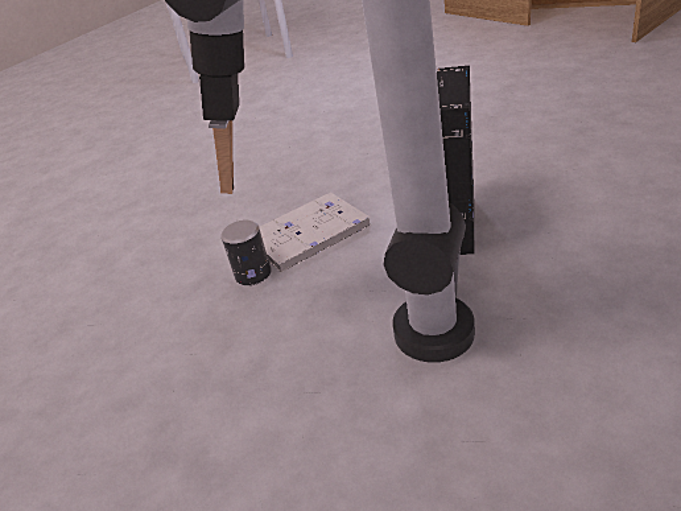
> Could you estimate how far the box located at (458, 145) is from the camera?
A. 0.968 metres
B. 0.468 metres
A.
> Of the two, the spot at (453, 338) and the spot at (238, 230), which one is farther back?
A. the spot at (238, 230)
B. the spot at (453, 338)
A.
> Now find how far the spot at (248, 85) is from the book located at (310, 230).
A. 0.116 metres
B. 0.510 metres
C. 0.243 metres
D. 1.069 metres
D.
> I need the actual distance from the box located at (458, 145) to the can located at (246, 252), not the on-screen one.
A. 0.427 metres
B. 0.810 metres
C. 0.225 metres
A.
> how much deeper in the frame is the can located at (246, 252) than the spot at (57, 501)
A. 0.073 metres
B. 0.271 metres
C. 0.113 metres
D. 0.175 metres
B.
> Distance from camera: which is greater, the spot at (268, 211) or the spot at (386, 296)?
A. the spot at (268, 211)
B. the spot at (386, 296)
A.
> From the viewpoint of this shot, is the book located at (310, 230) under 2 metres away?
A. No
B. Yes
B.
